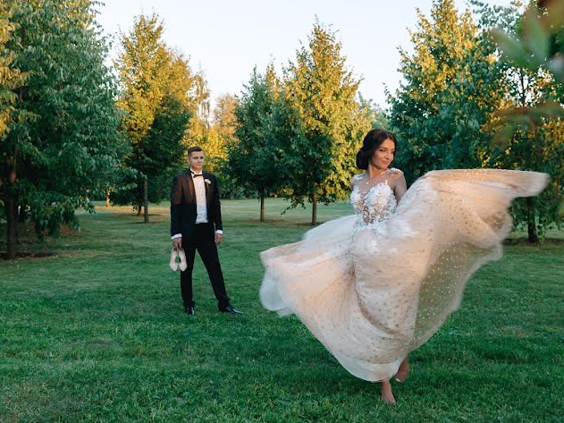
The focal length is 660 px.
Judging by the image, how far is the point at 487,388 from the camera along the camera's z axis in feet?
20.3

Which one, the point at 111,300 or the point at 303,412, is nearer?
the point at 303,412

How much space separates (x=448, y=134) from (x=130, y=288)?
12887mm

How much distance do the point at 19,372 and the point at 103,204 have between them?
56.4 m

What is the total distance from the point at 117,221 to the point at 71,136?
19.7 metres

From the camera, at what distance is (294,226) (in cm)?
3116

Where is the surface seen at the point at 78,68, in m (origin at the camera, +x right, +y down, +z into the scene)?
(-5.63, -3.95, 17.98)

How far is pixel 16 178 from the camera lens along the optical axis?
18.2 meters

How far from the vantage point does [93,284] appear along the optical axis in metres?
13.5

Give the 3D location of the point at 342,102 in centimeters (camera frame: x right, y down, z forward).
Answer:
(277, -497, 2978)

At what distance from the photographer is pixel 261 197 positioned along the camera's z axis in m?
36.1

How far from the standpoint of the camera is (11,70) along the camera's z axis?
1546cm

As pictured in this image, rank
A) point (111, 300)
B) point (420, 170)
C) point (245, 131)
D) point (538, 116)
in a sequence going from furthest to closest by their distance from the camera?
point (245, 131) → point (420, 170) → point (111, 300) → point (538, 116)

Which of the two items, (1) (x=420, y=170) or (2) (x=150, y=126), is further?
(2) (x=150, y=126)

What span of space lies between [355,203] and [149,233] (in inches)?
869

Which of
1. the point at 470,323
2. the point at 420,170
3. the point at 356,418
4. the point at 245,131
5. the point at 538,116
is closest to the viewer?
the point at 538,116

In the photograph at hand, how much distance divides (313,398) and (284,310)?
0.90 m

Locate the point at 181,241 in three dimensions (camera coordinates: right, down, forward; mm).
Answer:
(-1558, 457, 10232)

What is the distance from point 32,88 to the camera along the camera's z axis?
56.6ft

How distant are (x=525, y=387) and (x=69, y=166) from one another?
14.4 meters

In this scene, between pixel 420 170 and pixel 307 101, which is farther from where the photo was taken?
pixel 307 101

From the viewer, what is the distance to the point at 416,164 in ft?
75.9

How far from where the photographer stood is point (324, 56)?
97.2 ft
